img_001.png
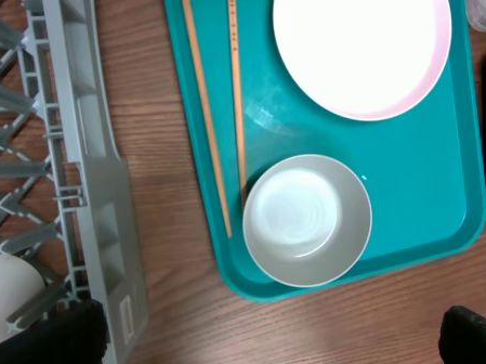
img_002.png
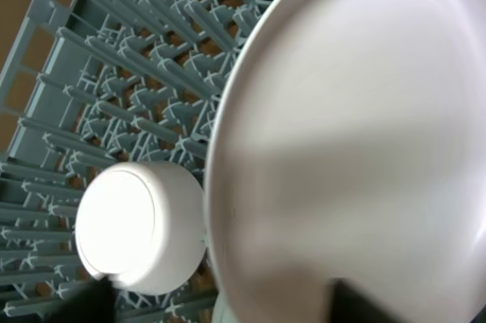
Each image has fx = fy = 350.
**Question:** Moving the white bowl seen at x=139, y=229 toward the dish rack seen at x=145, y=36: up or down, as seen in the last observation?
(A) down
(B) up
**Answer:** (B) up

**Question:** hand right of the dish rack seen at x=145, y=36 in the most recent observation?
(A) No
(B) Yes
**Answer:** (B) Yes

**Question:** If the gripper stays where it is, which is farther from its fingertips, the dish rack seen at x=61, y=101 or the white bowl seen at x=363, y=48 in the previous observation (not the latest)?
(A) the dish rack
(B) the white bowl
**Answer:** (B) the white bowl

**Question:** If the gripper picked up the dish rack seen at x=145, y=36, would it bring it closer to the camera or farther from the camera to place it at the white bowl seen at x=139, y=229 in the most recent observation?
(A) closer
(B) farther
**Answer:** (A) closer

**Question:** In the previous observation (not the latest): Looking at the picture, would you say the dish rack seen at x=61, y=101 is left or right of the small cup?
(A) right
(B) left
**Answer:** (B) left

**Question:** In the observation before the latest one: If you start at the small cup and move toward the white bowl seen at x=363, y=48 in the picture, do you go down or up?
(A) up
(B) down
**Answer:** (A) up

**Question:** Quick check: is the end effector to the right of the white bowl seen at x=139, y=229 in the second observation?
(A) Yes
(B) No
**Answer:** (A) Yes

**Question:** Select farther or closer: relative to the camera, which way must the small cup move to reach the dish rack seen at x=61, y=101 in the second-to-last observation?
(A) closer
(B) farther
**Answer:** (A) closer

